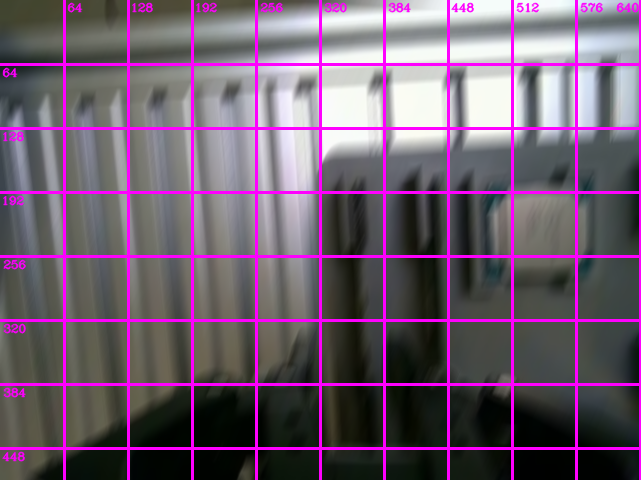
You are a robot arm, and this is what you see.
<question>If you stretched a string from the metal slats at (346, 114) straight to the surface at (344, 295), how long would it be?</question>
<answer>0.098 metres</answer>
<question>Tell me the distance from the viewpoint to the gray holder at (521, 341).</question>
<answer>0.212 metres</answer>
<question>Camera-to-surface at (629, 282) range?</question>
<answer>0.208 metres</answer>
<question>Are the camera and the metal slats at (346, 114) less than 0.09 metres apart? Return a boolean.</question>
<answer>False</answer>
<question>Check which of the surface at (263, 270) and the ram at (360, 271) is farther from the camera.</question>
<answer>The surface at (263, 270)</answer>
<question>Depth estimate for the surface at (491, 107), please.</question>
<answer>0.210 metres</answer>
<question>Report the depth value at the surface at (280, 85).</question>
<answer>0.212 metres</answer>
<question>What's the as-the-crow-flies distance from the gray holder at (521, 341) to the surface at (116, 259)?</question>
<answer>0.228 metres</answer>
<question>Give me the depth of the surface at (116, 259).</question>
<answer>0.221 metres</answer>
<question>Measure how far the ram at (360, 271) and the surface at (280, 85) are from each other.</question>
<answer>0.109 metres</answer>
